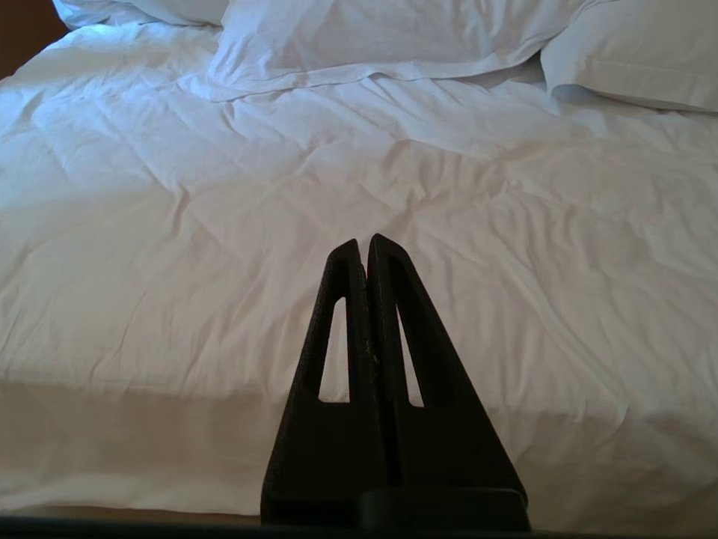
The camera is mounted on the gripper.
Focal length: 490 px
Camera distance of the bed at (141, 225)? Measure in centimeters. Around 61.9 cm.
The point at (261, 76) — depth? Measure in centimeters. Around 94.1 cm.
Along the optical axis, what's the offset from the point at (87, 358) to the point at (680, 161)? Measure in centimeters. Around 27.1 cm.
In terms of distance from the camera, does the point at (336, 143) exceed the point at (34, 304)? Yep.
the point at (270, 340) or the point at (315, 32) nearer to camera The point at (270, 340).
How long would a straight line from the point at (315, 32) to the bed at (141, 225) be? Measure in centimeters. Around 53.9 cm.
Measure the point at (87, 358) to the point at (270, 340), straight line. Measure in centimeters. Around 19.6 cm.
